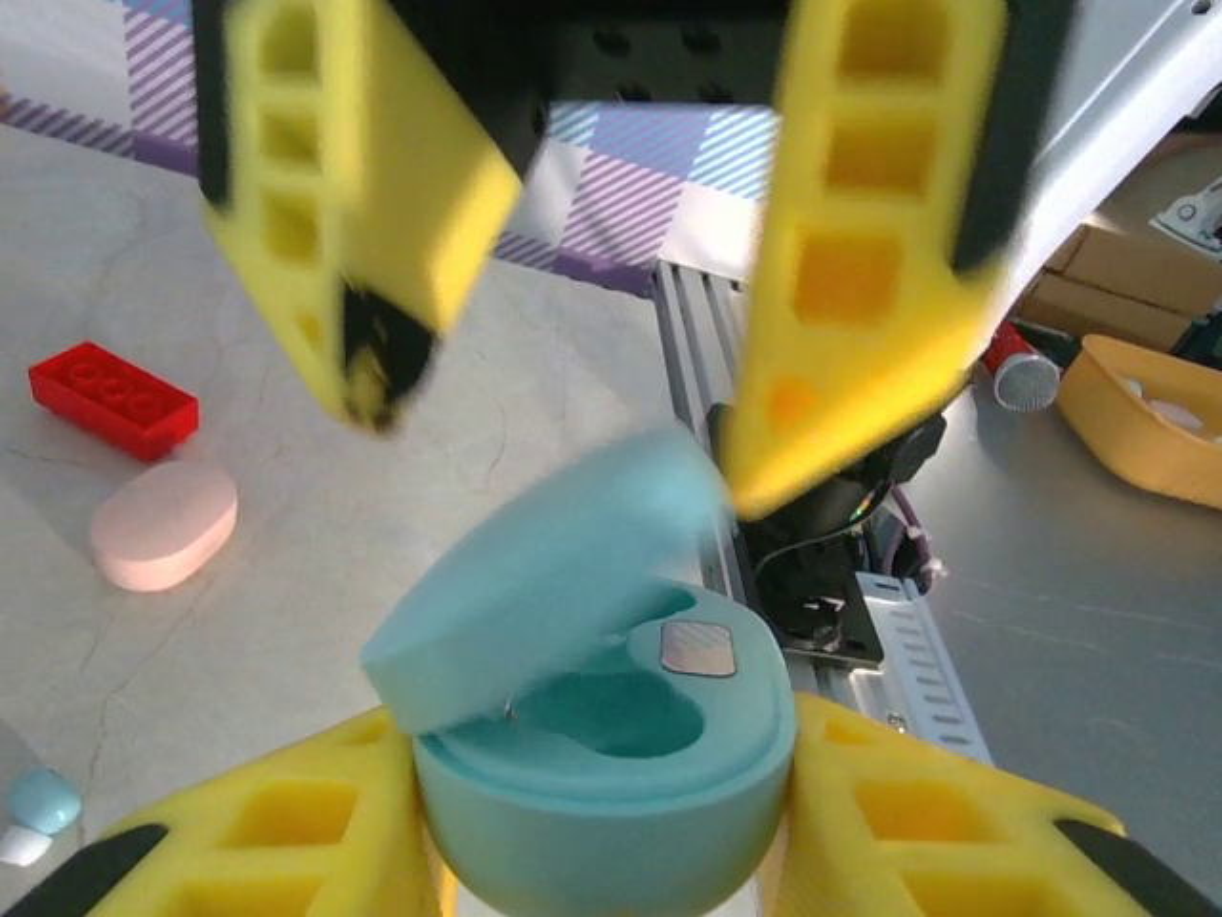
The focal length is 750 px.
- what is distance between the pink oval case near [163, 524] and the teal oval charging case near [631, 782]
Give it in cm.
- ~29.4 centimeters.
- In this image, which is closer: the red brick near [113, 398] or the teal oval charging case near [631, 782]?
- The teal oval charging case.
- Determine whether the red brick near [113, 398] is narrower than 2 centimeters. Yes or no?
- No.
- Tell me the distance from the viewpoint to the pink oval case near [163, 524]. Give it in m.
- ~0.296 meters.
